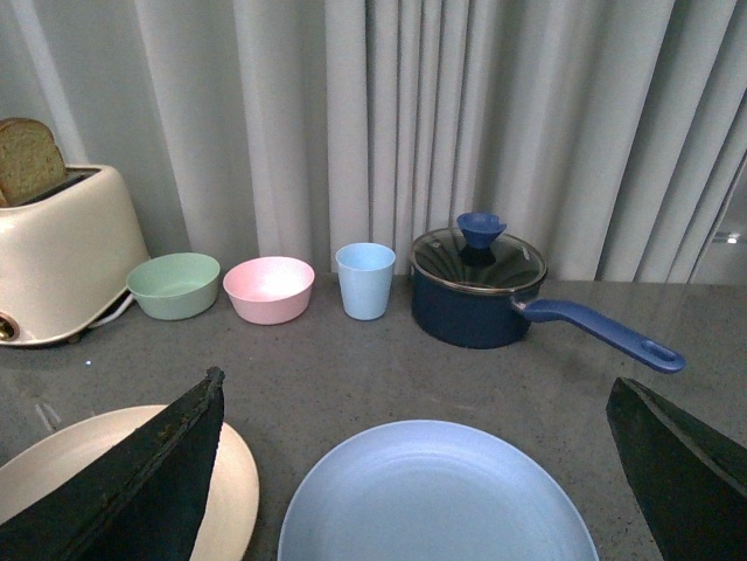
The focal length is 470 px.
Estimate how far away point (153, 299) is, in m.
0.571
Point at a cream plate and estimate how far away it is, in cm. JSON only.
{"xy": [234, 490], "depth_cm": 36.2}
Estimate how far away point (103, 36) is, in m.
0.586
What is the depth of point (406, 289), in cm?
67.2
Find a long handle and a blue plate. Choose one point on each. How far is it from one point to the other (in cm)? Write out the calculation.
Long handle: pixel (607, 332), depth ≈ 44.3 cm
Blue plate: pixel (439, 497), depth ≈ 38.1 cm
Difference across the image ≈ 21.4 cm
Depth difference = 44.3 - 38.1 = 6.2 cm
Distance = √(difference across the image² + depth difference²) = √(21.4² + 6.2²) = 22.3 cm
